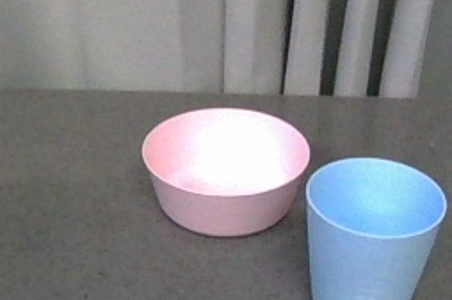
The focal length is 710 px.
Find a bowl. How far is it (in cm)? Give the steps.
Location: (225, 164)
Endpoints: (150, 172), (303, 172)
Span in pixels = 303 − 150 = 153 px
True span ≈ 11.1 cm
Depth = focal length × true span / span in pixels = 710 × 11.1 / 153 = 51.5 cm
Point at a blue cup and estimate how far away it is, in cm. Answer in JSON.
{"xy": [376, 212], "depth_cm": 43.5}
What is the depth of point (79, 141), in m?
0.62
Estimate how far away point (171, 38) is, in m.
0.67
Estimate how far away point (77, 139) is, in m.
0.62
